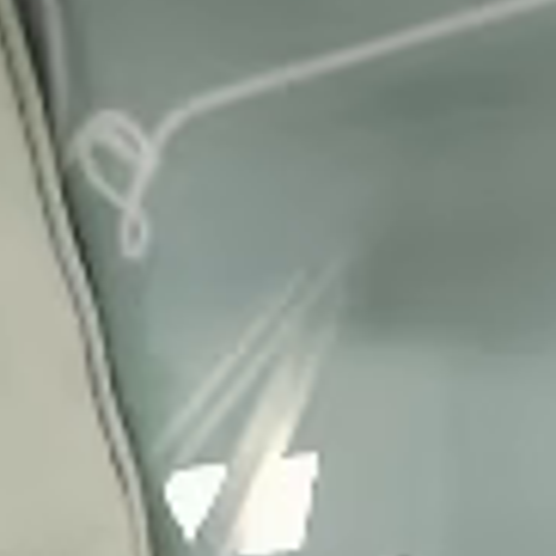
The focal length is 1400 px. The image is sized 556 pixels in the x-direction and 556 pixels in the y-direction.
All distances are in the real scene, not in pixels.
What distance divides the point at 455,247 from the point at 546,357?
1.9 cm

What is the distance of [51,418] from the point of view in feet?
0.735

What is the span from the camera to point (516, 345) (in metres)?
0.184

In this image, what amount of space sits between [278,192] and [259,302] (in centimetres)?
2.1

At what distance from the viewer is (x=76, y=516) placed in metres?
0.234

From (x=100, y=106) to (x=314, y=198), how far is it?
3.2 cm

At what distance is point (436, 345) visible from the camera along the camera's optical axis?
0.620 ft

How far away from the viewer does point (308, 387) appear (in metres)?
0.202

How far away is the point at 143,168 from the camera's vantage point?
0.191m

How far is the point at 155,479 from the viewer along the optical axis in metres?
0.223

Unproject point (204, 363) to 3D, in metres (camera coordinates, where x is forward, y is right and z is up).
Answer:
(0.206, -0.011, -0.013)

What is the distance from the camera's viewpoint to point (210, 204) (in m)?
0.187

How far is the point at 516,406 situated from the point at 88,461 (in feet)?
0.239

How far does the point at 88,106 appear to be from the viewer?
0.189 m

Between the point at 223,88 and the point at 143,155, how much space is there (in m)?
0.019

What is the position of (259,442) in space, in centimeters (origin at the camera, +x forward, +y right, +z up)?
(21.1, -0.3, -2.5)

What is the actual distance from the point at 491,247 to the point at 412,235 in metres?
0.010

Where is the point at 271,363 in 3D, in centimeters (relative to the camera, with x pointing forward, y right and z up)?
(20.1, -0.1, -1.2)
